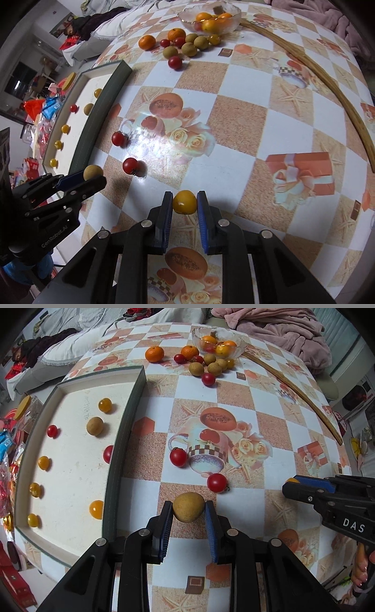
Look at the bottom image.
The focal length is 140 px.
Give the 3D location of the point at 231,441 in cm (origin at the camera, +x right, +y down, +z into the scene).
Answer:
(5.7, -3.5, 18.6)

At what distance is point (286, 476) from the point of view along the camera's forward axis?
177mm

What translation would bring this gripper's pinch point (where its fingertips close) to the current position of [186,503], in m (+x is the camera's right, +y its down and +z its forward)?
(-0.001, -0.007, -0.022)

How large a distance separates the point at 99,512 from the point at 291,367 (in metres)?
0.593

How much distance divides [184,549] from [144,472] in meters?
0.100

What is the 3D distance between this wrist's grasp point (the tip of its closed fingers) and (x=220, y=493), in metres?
0.050

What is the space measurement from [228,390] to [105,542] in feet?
0.854

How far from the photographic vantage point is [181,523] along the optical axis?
152 mm

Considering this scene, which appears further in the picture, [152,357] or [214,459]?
[152,357]

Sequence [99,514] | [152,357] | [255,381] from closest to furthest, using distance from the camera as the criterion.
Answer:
[99,514] < [152,357] < [255,381]

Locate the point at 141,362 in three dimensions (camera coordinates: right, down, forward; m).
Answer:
(-0.099, -0.219, 0.230)

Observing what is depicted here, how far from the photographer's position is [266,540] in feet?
0.491

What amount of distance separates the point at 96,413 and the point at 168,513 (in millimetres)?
191

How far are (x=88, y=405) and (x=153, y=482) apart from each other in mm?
179

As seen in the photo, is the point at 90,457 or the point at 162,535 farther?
the point at 90,457

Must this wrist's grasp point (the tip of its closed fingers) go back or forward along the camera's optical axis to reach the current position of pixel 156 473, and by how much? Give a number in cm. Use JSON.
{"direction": "forward", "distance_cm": 3.6}

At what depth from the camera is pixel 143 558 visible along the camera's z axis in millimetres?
61

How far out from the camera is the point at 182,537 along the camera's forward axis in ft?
0.482

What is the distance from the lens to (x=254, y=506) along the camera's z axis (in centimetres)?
16.2

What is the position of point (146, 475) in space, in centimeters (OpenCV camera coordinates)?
(-5.0, 0.9, 16.5)

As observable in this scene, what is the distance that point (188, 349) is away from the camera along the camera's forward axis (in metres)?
0.214

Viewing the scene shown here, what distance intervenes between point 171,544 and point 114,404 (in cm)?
21.3

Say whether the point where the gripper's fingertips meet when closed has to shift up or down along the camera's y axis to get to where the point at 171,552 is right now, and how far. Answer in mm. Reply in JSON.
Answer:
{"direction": "down", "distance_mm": 59}

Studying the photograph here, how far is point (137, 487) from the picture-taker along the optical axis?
0.160 m

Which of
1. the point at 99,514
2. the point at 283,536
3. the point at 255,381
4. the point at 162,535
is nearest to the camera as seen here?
the point at 162,535

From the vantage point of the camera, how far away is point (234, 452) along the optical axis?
0.181 meters
